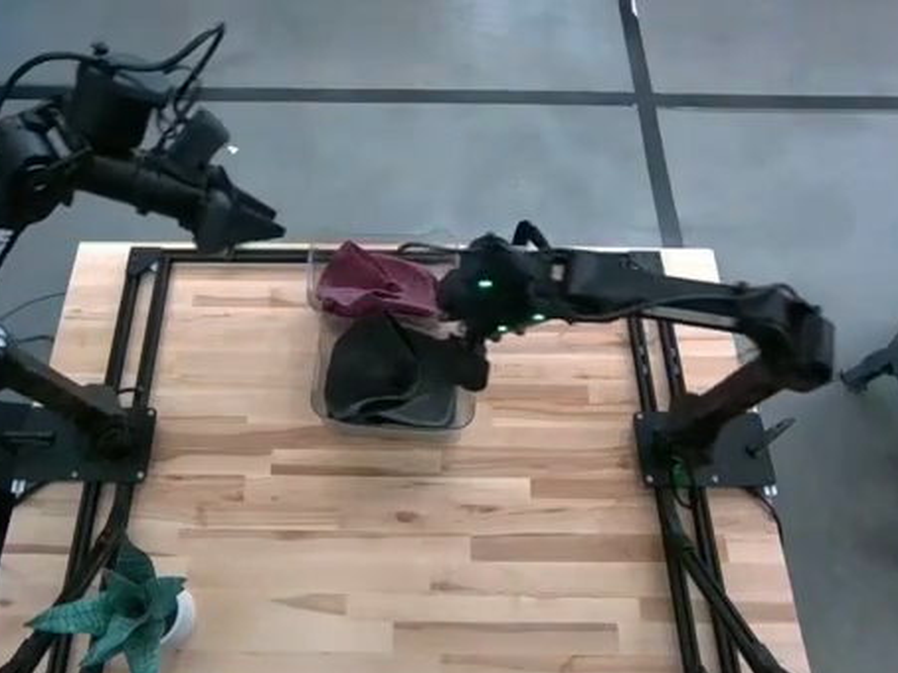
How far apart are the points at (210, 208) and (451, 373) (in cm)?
35.7
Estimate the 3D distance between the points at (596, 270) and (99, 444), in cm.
72.7
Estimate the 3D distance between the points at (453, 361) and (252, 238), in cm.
28.7
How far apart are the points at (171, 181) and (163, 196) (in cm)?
1.7
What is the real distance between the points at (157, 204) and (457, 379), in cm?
40.2
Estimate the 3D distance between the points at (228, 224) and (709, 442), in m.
0.728
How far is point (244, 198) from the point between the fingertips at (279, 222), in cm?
4.7
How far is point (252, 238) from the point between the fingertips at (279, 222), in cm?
5.3
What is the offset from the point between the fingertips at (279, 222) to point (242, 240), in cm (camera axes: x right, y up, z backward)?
-3.1, -2.8, 4.7
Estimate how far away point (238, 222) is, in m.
0.640
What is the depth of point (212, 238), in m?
0.582
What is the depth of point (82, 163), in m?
0.544
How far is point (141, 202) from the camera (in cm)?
61.1
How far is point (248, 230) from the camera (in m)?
0.648
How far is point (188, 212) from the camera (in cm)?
63.0
